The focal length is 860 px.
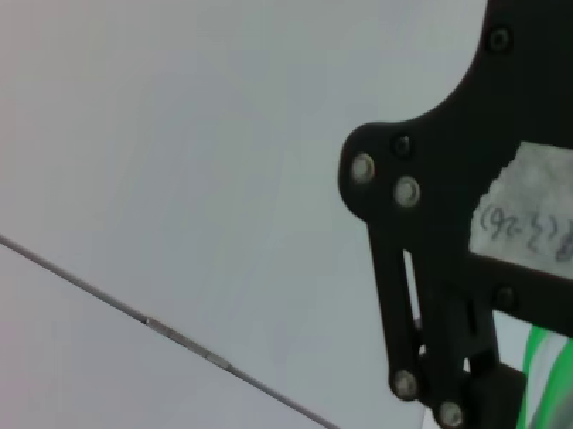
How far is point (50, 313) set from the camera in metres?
0.374

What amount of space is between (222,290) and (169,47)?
0.129m

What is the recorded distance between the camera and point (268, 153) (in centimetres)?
46.0

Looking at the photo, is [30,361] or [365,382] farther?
[365,382]

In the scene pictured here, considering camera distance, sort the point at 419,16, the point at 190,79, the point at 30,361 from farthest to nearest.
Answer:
the point at 419,16
the point at 190,79
the point at 30,361

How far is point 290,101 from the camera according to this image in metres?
0.479

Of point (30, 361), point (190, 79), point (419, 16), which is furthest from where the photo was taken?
point (419, 16)

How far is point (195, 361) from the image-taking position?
405mm

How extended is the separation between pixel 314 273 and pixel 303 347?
0.132 ft

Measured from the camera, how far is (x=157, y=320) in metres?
0.401

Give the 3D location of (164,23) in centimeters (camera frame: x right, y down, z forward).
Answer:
(-6.3, -9.9, 44.5)

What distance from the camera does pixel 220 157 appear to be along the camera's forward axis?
1.450 ft

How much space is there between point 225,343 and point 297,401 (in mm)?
49

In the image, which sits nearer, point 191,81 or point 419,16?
point 191,81

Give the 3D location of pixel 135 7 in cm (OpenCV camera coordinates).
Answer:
(-7.7, -10.5, 43.7)

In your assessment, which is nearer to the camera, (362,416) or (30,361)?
(30,361)

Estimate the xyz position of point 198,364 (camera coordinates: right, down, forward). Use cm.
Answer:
(-4.1, 7.1, 40.5)

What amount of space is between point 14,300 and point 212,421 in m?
0.107

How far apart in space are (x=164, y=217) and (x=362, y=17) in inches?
7.82

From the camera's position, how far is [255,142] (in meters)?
0.457

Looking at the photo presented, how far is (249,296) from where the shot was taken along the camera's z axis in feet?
1.408

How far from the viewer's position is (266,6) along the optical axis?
0.489 meters

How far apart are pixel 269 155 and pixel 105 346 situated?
138mm
